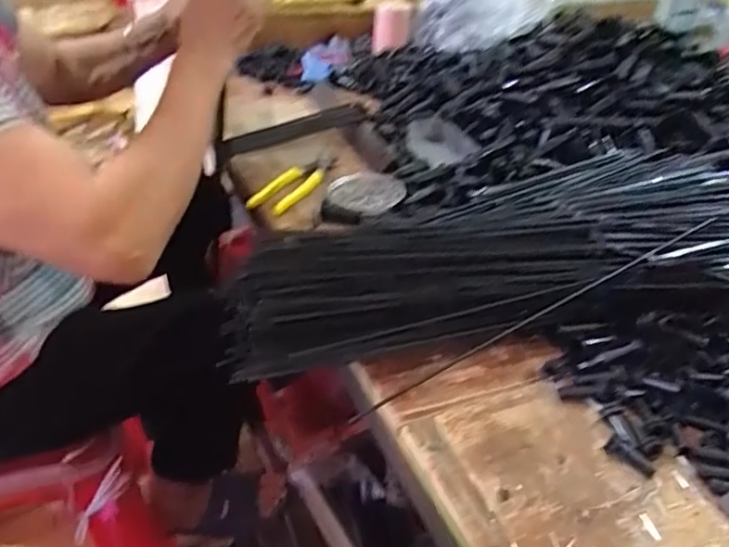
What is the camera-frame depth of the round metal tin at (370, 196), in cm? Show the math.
Opposite edges: (324, 195), (406, 194)
Real size across the line of sight ≈ 10.2 cm
Size in the image = √((406 - 324)² + (195 - 194)²) = 82 px
Focal length ≈ 620 px
Distance from the camera = focal length × real size / size in the image = 620 × 10.2 / 82 = 77.1 cm
